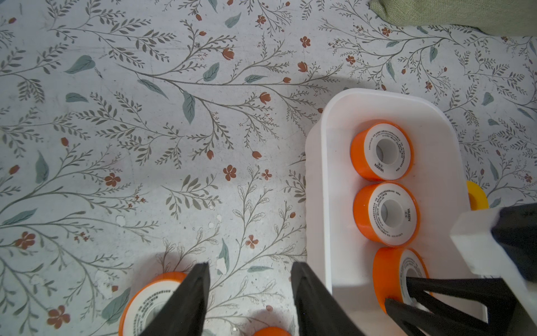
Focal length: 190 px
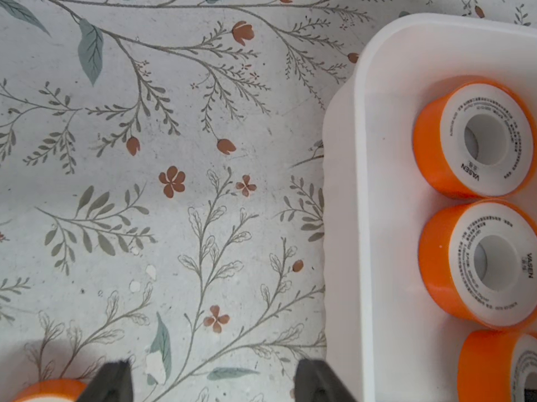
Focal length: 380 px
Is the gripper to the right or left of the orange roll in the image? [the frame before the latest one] left
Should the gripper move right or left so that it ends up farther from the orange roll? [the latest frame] left
